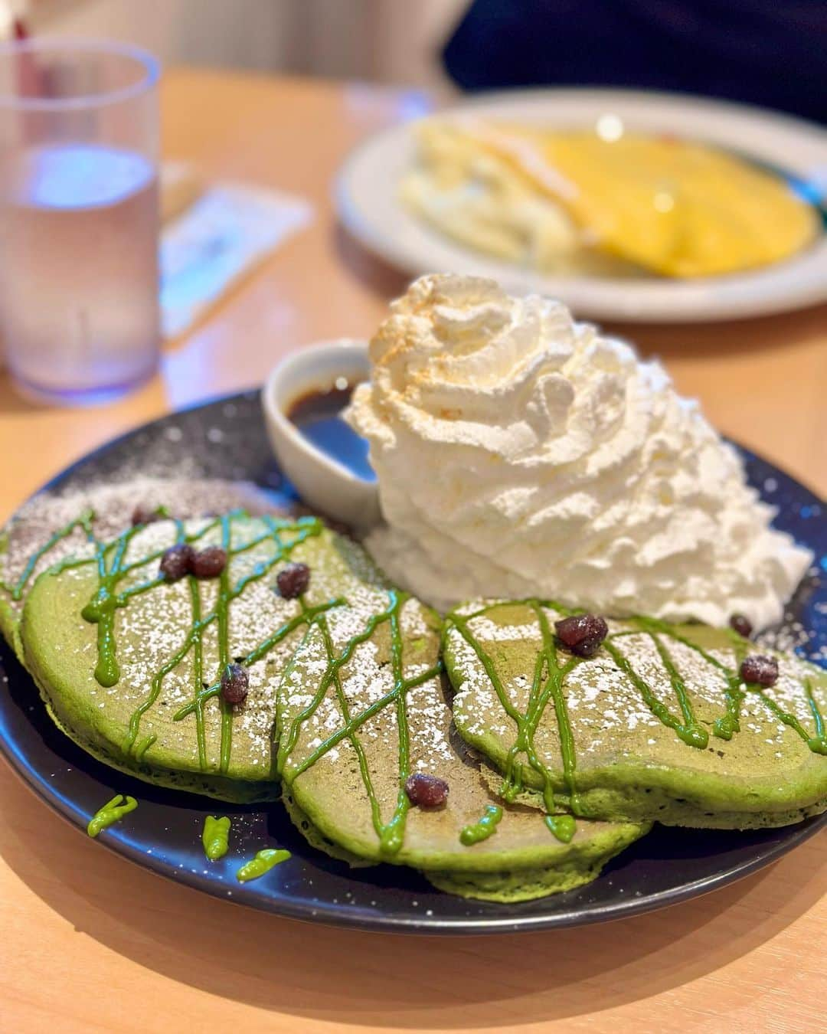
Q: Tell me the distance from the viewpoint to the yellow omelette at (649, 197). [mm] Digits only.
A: 745
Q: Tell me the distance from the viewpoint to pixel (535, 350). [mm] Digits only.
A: 498
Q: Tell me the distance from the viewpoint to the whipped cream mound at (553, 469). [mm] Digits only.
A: 486
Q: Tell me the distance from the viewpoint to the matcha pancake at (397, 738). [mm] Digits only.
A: 430
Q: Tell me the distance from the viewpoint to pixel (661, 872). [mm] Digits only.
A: 414
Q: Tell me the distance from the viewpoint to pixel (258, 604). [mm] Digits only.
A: 470
